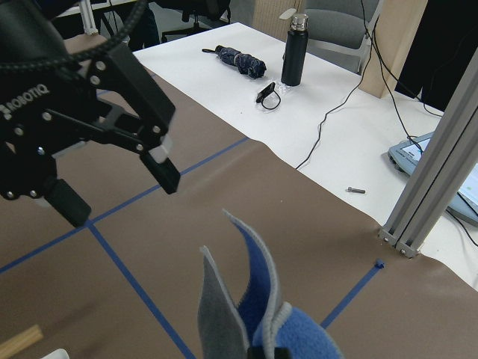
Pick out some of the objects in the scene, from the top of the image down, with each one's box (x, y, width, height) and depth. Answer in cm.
black water bottle: [281, 13, 27, 73], 113.8 cm
folded dark umbrella: [202, 46, 65, 33], 126.1 cm
aluminum profile post: [380, 50, 98, 208], 46.3 cm
small metal bolt: [90, 76, 10, 9], 24.8 cm
light blue electronic device: [388, 132, 90, 95], 92.5 cm
wooden stick: [0, 325, 43, 34], 35.0 cm

